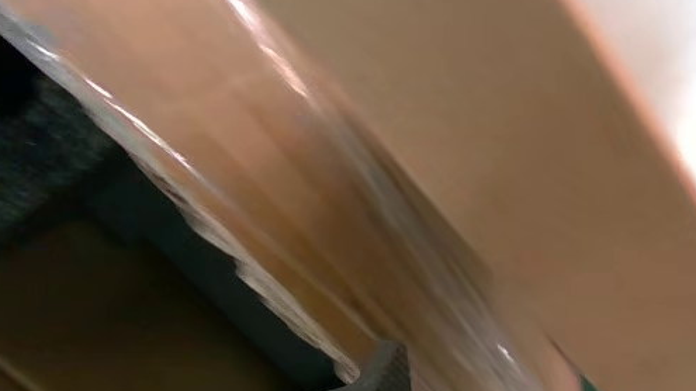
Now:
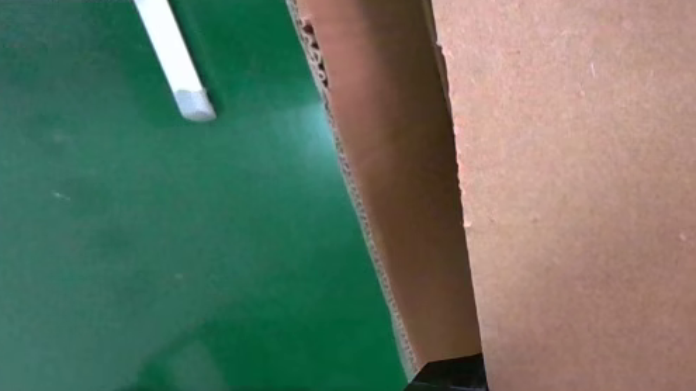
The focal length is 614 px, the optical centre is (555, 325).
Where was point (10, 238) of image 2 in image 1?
out of view
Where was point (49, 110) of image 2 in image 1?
out of view
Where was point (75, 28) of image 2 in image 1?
out of view
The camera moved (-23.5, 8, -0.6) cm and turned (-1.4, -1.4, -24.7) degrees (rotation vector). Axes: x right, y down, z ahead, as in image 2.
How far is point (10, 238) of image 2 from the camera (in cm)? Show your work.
Same point in image 1: out of view, so can't triangulate
Estimated depth ≈ 184.7 cm
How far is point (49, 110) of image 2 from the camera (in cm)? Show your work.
Same point in image 1: out of view, so can't triangulate
Estimated depth ≈ 158.8 cm
